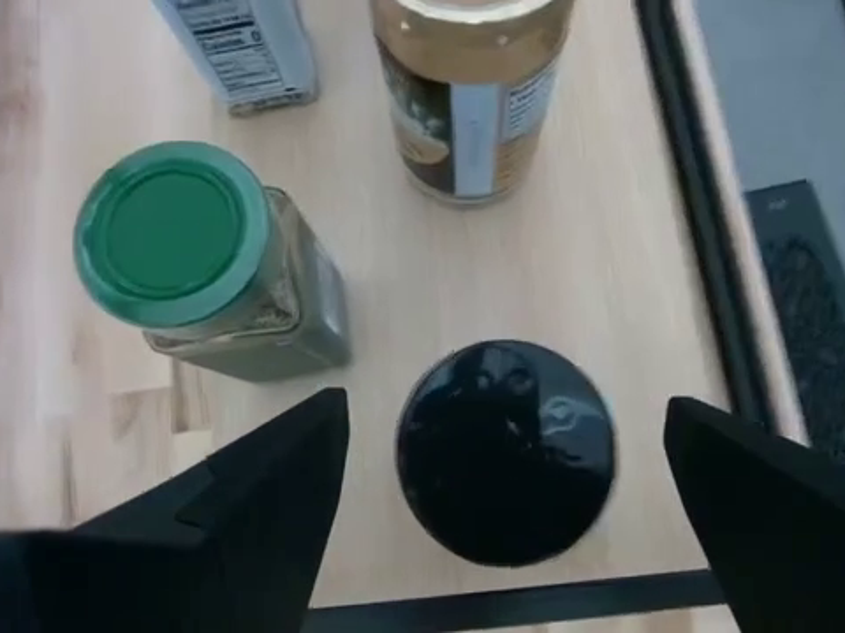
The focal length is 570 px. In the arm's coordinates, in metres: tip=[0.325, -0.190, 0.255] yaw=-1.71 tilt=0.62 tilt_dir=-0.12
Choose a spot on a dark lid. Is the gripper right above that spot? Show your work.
Dark lid: at (507, 433)
Going straight down, the gripper lands at: (510, 417)
Error right in the image ~ -0.001 m
Error up in the image ~ -0.003 m
Image right, in the arm's axes = (cos(yaw), sin(yaw)) = (cos(-1.71), sin(-1.71)) = (-0.139, -0.990)
Image up, in the arm's axes = (-sin(yaw), cos(yaw)) = (0.990, -0.139)
Move = error right * image right + error up * image up = -0.001 * (-0.139, -0.990) + (-0.003) * (0.990, -0.139) = (-0.003, 0.001) m
Target = tip + move = (0.325, -0.190) + (-0.003, 0.001) = (0.322, -0.189) m
Length of the move = sqrt((-0.003)**2 + 0.001**2) = 0.003 m
Lined up (within 0.02 m)? 0.003 < 0.02, so yes
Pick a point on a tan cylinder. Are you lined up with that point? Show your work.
Tan cylinder: at (467, 50)
Going straight down, the gripper lands at: (510, 417)
Error right in the image ~ -0.008 m
Error up in the image ~ 0.092 m
Image right, in the arm's axes = (cos(yaw), sin(yaw)) = (cos(-1.71), sin(-1.71)) = (-0.139, -0.990)
Image up, in the arm's axes = (-sin(yaw), cos(yaw)) = (0.990, -0.139)
Move = error right * image right + error up * image up = -0.008 * (-0.139, -0.990) + 0.092 * (0.990, -0.139) = (0.092, -0.005) m
Target = tip + move = (0.325, -0.190) + (0.092, -0.005) = (0.417, -0.195) m
Length of the move = sqrt(0.092**2 + (-0.005)**2) = 0.092 m
Lined up (within 0.02 m)? 0.092 >= 0.02, so no
